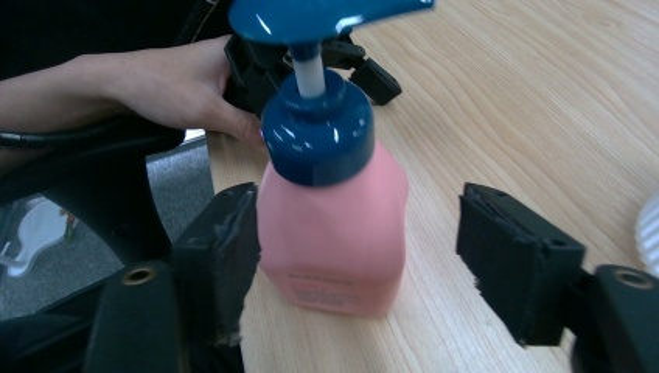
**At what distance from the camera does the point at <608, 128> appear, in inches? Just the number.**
10.0

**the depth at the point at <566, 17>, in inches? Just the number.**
13.4

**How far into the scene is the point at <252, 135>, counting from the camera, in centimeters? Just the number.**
24.1

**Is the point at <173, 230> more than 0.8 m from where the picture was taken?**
yes

